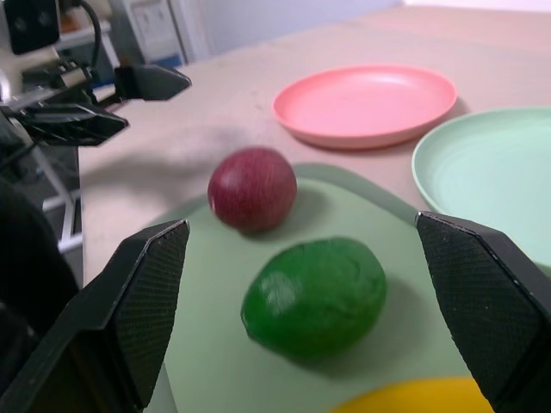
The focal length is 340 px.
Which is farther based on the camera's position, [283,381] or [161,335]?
[283,381]

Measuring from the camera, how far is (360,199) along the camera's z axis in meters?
0.26

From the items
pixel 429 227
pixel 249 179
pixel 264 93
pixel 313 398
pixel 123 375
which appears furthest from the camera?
pixel 264 93

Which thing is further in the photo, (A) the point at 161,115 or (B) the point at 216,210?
(A) the point at 161,115

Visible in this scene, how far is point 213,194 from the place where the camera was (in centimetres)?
22.9

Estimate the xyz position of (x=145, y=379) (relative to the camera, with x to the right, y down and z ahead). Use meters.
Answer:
(-0.025, 0.035, 0.068)

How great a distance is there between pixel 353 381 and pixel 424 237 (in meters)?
0.10

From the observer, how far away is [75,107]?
0.697 ft

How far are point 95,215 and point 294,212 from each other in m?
0.19

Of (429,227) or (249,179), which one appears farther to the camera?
(249,179)

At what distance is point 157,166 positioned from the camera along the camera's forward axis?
367mm

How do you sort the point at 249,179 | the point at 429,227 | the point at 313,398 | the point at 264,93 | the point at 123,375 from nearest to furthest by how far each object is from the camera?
the point at 123,375 < the point at 429,227 < the point at 313,398 < the point at 249,179 < the point at 264,93

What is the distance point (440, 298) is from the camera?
0.292 ft

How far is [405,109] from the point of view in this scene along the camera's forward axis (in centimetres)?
36.0

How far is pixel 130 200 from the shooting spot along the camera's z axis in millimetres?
325

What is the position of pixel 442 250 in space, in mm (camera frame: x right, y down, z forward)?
(45, 12, 88)

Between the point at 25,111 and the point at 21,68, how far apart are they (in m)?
0.04

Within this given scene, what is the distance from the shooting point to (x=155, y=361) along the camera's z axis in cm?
7.3

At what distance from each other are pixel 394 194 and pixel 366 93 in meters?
0.20

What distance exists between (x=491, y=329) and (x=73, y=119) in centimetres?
23.3

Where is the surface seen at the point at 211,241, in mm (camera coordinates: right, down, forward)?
(-45, 26, 255)

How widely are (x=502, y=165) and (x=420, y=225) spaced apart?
0.21 meters

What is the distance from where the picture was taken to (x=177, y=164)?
36.1 cm
